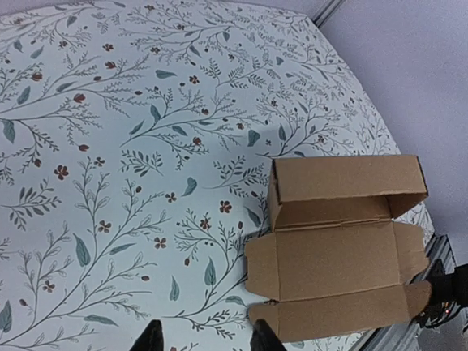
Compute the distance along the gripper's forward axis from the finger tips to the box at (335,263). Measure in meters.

0.184

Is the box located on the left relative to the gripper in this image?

No

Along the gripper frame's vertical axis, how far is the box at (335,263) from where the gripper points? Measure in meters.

0.127 down

